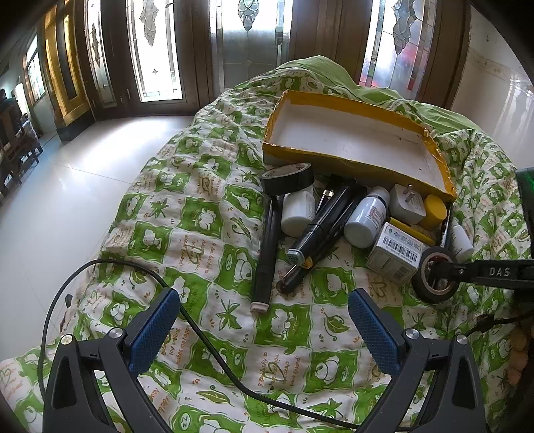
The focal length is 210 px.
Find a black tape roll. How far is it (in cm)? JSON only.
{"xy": [286, 179], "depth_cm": 19.3}
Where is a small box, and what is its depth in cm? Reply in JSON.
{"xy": [393, 257], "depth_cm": 14.9}
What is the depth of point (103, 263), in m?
0.167
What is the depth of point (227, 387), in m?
0.117
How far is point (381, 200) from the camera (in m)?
0.201
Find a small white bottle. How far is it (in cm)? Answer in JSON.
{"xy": [362, 227], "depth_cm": 17.7}
